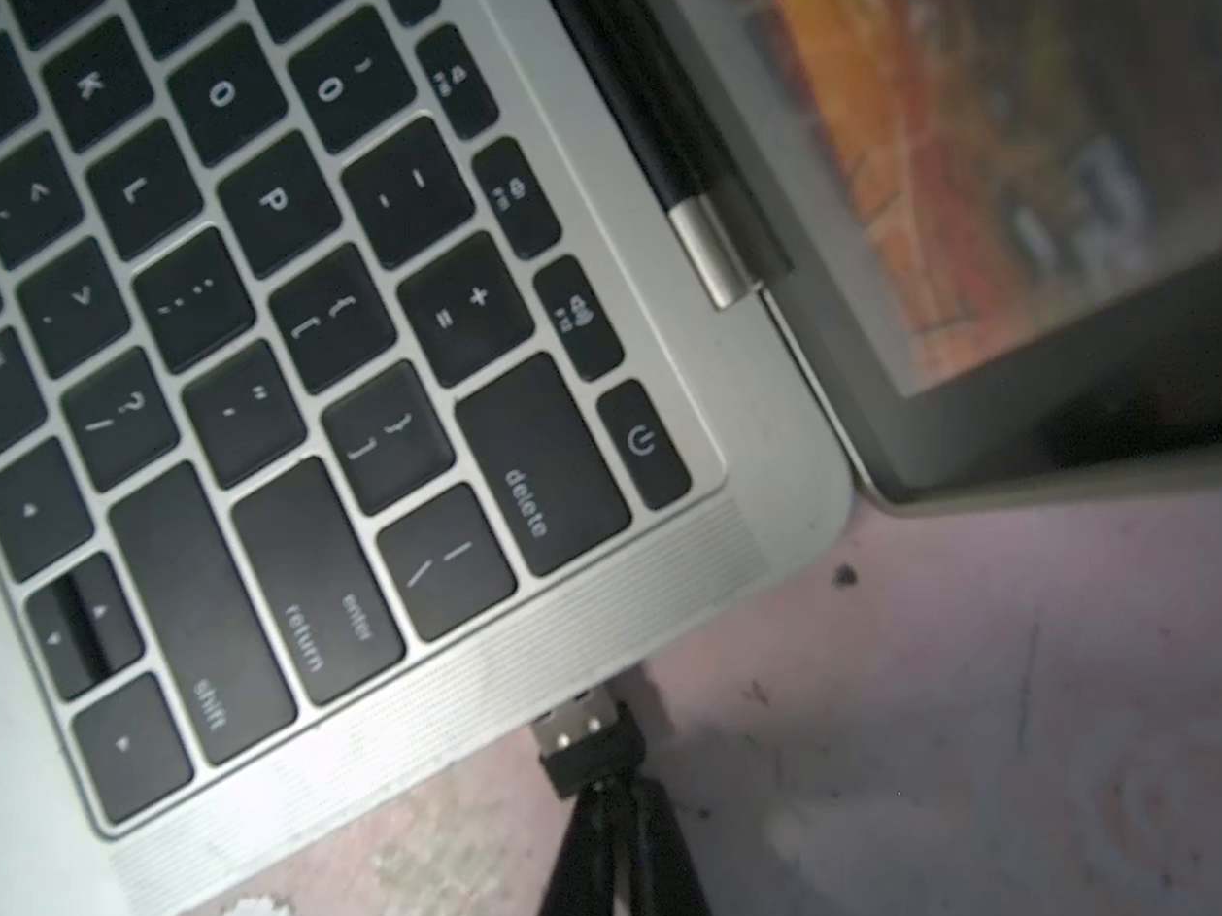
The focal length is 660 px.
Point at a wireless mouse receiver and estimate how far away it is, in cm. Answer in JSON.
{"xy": [590, 737], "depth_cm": 9.6}
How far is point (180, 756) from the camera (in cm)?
9.9
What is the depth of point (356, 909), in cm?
10.2
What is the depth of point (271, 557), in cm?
9.8
